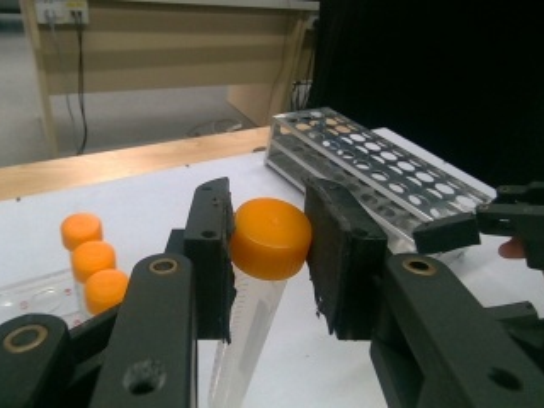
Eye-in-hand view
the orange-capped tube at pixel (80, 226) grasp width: 2.0 cm
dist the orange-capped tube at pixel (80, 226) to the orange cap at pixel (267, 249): 13.7 cm
